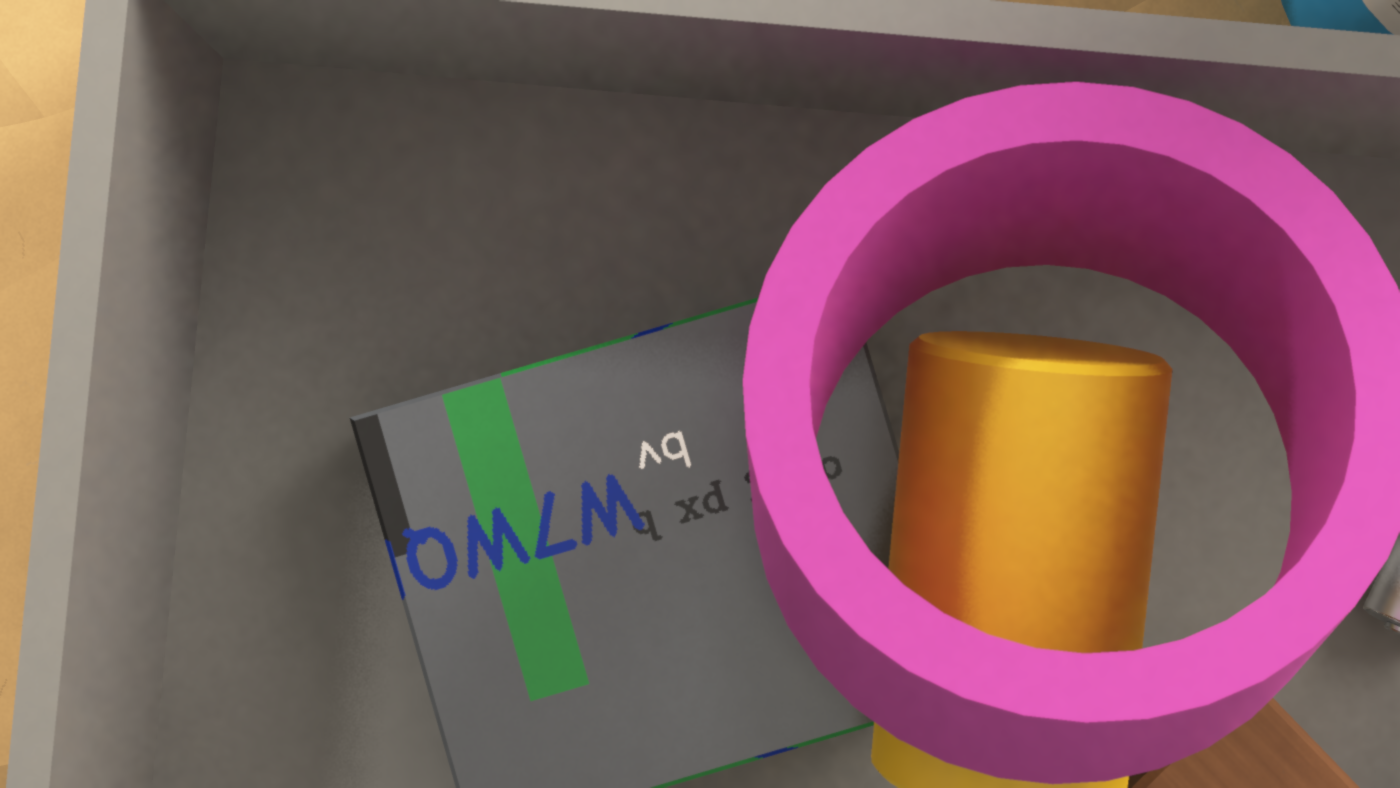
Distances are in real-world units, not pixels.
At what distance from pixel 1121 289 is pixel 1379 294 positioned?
0.345 ft

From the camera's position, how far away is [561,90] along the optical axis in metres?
0.443

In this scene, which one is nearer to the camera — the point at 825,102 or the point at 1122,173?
the point at 1122,173

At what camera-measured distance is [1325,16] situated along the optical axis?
16.80 inches

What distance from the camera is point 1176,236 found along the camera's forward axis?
0.368 metres

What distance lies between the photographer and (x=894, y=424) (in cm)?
43.9

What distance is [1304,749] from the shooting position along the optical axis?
1.328ft

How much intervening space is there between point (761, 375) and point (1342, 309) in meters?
0.082

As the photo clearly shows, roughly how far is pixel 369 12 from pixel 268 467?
0.094 metres

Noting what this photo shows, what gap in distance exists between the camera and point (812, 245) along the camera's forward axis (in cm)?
34.4

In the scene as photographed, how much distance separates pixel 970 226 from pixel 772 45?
4.6cm

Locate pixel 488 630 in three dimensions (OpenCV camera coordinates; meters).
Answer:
(-0.036, 0.041, 0.411)

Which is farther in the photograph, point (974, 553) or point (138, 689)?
point (138, 689)

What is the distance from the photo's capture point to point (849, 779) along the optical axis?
436mm

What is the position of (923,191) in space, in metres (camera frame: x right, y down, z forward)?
(0.033, -0.030, 0.349)

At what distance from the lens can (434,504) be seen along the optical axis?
1.351 feet

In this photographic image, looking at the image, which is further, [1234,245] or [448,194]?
[448,194]
